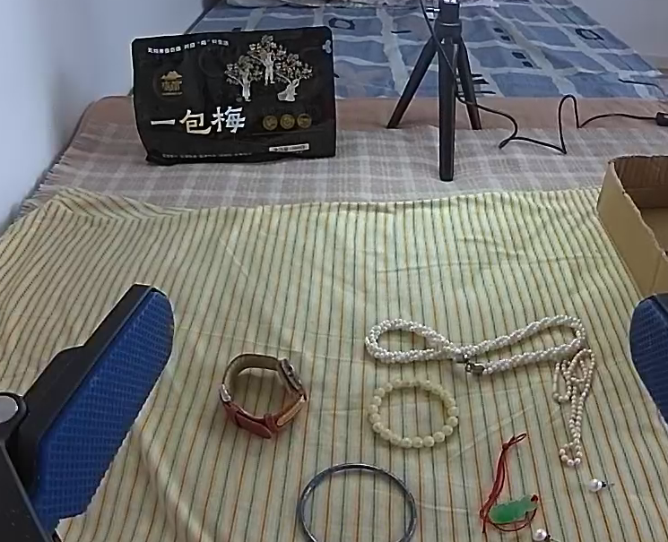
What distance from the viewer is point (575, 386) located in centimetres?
37.4

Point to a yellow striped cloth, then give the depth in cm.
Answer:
[215,251], 50.3 cm

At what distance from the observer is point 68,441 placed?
0.078 meters

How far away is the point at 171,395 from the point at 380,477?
0.155 meters

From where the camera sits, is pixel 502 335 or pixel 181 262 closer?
pixel 502 335

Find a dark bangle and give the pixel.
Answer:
(356,511)

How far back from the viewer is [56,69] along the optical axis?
0.609 metres

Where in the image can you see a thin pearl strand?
(572, 399)

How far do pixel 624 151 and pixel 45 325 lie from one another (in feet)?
2.236

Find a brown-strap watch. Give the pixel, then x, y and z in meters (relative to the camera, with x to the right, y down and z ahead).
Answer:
(264, 394), at (-0.050, 0.090, 0.389)

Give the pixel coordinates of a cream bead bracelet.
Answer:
[412,414]

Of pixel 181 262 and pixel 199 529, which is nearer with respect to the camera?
pixel 199 529

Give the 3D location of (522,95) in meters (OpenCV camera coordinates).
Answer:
(0.297, -0.271, 0.802)

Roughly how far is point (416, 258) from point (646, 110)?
51.2 centimetres

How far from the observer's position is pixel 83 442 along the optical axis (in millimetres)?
83

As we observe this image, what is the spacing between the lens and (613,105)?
2.428ft

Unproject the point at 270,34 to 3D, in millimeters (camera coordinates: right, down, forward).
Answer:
(-74, -256, 565)

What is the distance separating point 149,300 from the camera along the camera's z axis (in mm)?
107

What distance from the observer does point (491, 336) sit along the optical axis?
42.0 cm

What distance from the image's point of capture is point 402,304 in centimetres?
45.4

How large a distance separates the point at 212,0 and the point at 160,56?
34.52 inches

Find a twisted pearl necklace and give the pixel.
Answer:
[472,343]
